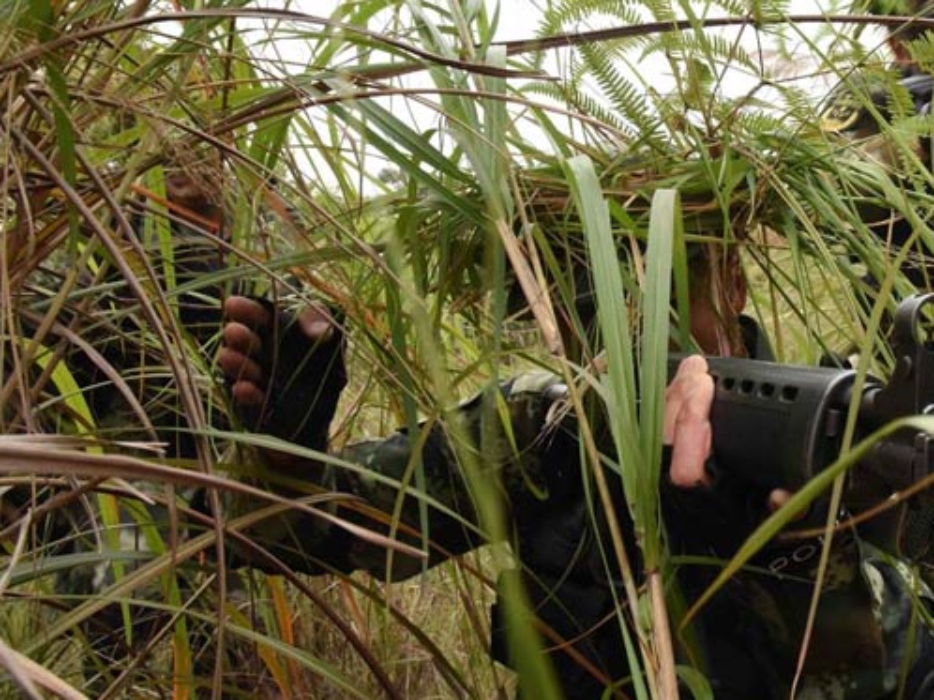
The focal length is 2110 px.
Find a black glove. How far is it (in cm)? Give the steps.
Position in the image: (297, 380)
Edges: (295, 443), (299, 310)
Span in pixels = sqrt((299 - 295)^2 + (443 - 310)^2) = 133 px
Real span: about 10.7 cm
Distance = focal length * real span / span in pixels = 2110 * 10.7 / 133 = 169.8 cm
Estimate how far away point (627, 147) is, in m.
1.515
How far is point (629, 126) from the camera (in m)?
1.524
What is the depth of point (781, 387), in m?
1.458
